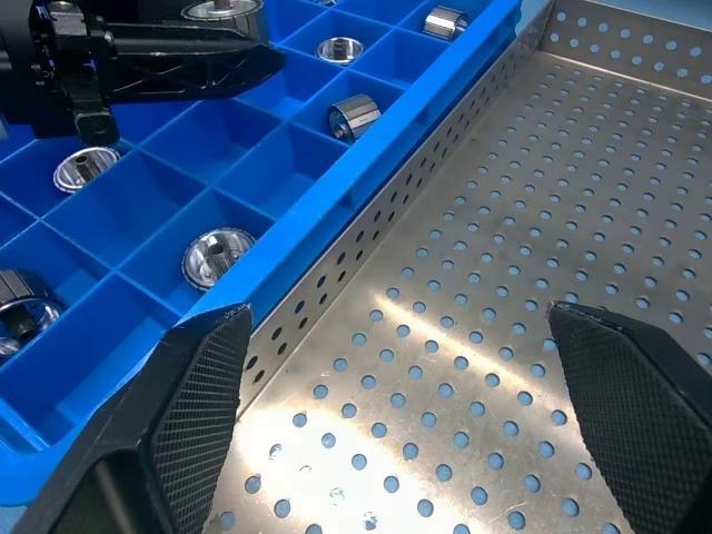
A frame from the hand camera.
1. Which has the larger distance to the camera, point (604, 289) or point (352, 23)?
point (352, 23)
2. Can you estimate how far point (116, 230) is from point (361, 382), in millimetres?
156
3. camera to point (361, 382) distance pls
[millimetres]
212
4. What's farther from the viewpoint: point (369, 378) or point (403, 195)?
point (403, 195)
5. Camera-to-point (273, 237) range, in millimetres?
181
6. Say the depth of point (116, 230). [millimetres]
242
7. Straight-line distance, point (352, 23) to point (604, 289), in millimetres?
253
